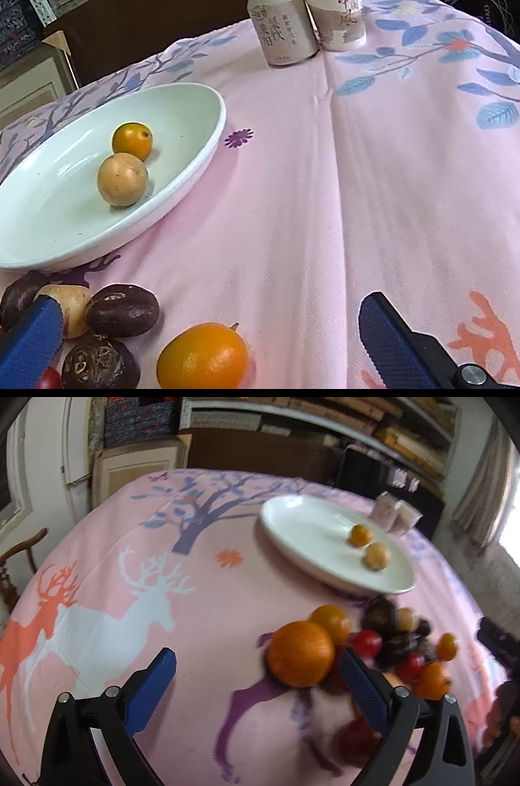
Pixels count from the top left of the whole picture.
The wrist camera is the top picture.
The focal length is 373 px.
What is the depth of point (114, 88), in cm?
54.5
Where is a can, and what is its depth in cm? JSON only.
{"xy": [281, 24], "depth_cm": 36.3}
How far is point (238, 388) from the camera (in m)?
0.150
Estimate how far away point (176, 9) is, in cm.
108.4
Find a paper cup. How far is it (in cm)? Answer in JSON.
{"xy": [334, 7], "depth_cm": 33.5}
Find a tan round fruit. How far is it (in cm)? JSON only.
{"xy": [121, 179], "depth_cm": 27.0}
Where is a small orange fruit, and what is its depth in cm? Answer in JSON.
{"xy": [131, 138], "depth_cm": 31.0}
